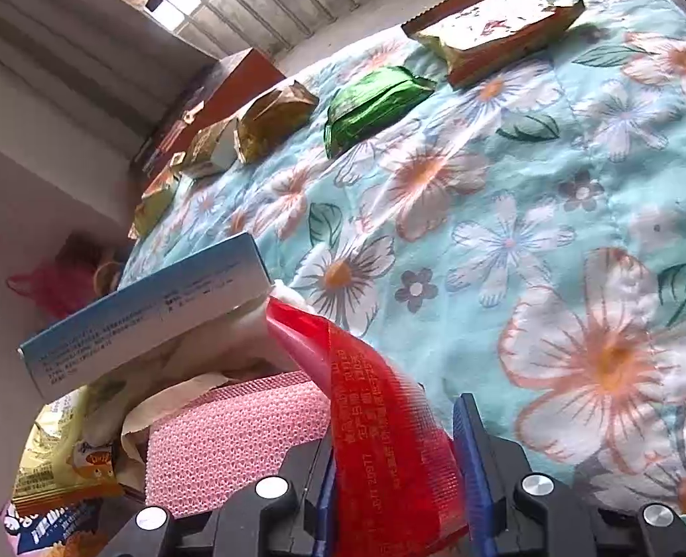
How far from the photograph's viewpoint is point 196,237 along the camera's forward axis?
1.043 feet

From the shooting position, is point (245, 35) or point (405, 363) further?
point (245, 35)

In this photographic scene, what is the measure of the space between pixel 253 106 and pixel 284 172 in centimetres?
9.2

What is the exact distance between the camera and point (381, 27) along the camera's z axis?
150.5cm

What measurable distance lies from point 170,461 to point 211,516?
73mm

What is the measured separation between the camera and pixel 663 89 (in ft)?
0.395

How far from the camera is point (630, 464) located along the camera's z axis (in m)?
0.083

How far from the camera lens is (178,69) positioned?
3.859 ft

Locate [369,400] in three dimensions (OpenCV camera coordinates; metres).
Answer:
(0.006, 0.029, 0.096)

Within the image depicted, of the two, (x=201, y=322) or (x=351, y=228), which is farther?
(x=351, y=228)

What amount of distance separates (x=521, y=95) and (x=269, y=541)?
0.641 ft

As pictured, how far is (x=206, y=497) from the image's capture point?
122 mm

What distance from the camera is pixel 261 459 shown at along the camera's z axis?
5.13 inches

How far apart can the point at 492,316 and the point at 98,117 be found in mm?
1478

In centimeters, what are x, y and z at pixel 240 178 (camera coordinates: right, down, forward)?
(-8.3, -8.0, 31.4)

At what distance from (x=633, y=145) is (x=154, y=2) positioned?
218.6 cm

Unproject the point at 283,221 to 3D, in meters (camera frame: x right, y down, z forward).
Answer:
(-0.036, -0.035, 0.243)

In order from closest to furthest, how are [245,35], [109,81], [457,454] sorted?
[457,454] < [109,81] < [245,35]

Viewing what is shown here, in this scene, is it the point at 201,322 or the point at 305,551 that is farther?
the point at 201,322

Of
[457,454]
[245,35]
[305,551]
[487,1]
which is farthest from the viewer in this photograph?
[245,35]

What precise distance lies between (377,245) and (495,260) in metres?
0.057

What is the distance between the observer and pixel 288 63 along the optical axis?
1.981 meters

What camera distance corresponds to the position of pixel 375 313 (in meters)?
0.171
